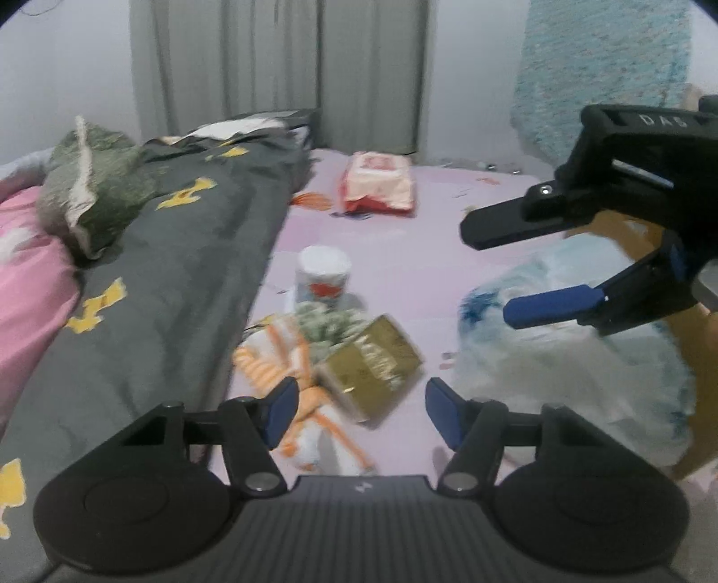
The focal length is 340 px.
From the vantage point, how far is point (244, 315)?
30.4 cm

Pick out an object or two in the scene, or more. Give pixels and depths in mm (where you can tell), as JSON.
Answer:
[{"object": "pink blanket", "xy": [27, 287]}, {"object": "white cup", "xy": [323, 274], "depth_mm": 278}, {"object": "gold shiny packet", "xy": [377, 363], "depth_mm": 244}, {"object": "orange-and-white striped cloth", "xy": [278, 363], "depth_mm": 222}]

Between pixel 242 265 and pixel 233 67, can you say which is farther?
pixel 233 67

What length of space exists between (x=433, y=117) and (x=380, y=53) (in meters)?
0.589

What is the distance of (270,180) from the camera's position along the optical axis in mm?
474

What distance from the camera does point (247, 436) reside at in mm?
77

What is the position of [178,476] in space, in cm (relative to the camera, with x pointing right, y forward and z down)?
(-3.8, 5.4, 3.6)

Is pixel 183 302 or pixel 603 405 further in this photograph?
pixel 183 302

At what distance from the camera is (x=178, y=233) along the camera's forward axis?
1.027 feet

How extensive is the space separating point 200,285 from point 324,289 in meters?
0.118

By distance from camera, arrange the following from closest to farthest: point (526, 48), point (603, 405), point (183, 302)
point (603, 405), point (183, 302), point (526, 48)

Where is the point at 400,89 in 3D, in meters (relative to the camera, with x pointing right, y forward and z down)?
(0.244, 1.957, -1.452)

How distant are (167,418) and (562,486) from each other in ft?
0.326

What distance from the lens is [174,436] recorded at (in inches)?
2.80

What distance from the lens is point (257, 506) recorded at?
5.1 cm

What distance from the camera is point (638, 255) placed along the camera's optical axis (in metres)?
0.271

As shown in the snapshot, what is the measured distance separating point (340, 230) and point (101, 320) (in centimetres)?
32.2

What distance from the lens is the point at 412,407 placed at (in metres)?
0.255
